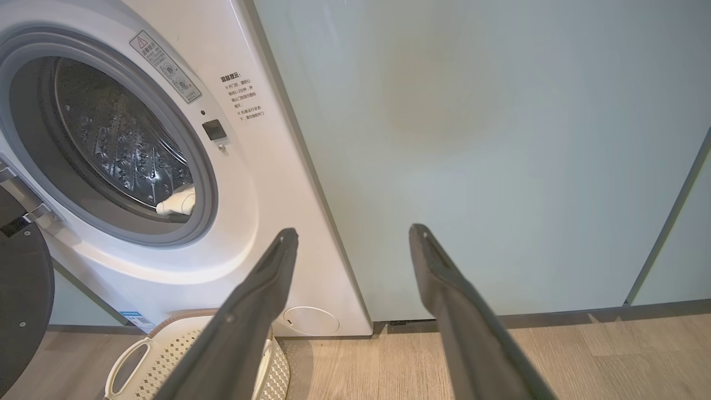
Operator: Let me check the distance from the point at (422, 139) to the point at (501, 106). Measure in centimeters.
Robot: 7.7 cm
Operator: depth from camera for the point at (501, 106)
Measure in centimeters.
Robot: 24.7 cm
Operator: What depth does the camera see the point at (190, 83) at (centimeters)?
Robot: 28.0 cm
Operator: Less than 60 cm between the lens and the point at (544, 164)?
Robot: yes
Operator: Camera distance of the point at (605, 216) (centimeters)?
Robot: 30.4 cm
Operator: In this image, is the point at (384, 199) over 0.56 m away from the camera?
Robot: no
